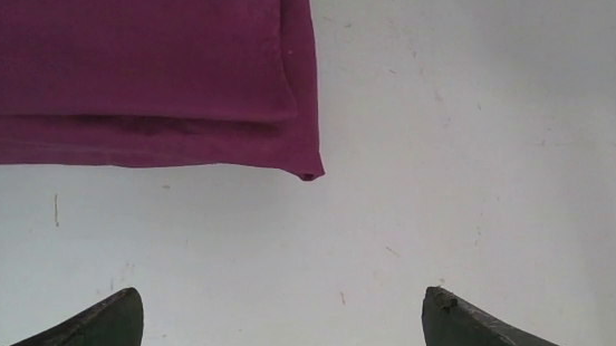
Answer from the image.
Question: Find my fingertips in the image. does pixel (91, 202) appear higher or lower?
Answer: higher

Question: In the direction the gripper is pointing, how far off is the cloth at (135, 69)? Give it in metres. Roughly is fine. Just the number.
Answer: 0.20

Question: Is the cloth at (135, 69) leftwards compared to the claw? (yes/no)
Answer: yes

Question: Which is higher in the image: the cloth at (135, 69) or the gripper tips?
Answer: the cloth at (135, 69)

